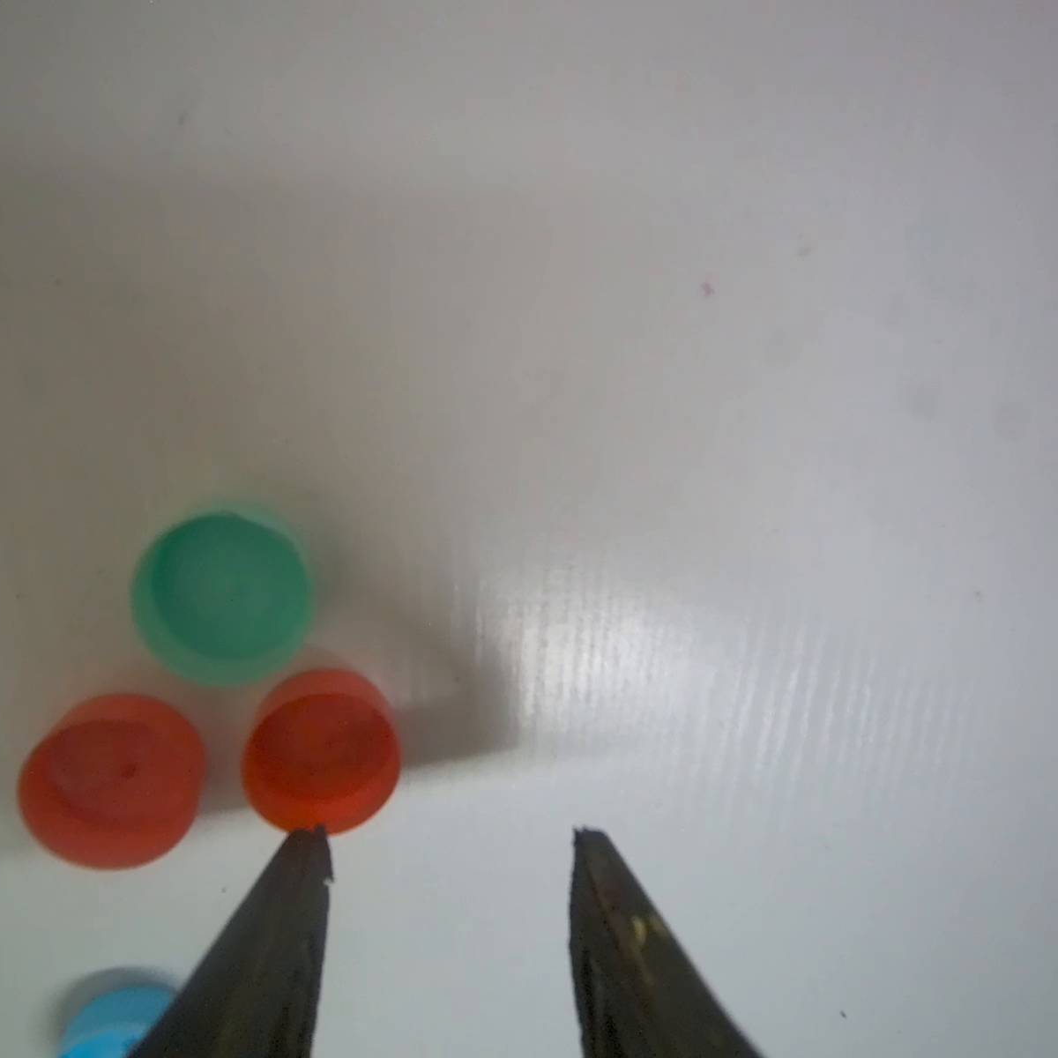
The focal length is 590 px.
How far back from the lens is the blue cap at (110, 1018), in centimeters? 11.0 cm
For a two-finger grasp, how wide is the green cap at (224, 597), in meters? 0.029 m
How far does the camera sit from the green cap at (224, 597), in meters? 0.095 m
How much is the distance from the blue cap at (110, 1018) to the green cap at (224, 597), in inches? 3.2 in
